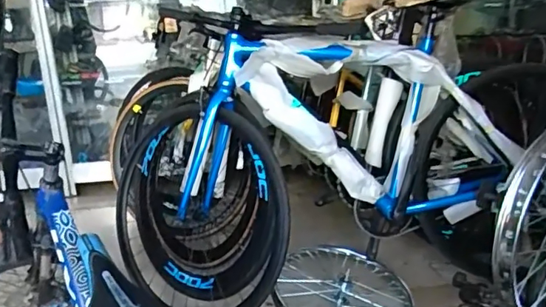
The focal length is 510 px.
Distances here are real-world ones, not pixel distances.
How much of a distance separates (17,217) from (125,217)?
34.41 inches

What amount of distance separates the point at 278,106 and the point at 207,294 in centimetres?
63.3

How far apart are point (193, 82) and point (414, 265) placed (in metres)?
1.067

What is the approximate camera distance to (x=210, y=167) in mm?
1545

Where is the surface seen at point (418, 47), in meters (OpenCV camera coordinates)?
(0.403, -0.292, 1.425)

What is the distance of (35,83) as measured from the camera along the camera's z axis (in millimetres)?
2547

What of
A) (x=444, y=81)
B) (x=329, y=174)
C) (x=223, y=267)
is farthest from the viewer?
(x=329, y=174)

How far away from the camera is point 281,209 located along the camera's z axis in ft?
4.447

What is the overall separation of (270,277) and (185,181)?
402mm

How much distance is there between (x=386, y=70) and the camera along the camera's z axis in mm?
1635

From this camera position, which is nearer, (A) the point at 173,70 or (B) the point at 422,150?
(B) the point at 422,150

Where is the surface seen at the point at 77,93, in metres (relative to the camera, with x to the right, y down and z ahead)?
(-1.049, -0.321, 2.721)

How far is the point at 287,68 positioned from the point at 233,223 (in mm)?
727

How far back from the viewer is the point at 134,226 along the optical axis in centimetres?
172.2

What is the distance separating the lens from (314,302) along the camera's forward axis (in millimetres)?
1449

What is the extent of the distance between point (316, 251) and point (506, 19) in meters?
1.515

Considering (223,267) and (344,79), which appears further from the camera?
(344,79)

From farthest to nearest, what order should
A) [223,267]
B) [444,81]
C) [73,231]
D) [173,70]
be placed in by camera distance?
1. [173,70]
2. [223,267]
3. [444,81]
4. [73,231]

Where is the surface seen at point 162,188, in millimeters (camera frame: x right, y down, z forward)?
(-532, 167, 2417)

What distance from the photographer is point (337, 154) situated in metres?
1.446

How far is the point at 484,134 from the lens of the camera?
1461mm

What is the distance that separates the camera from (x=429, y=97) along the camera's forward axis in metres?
1.462

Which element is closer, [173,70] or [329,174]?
[329,174]
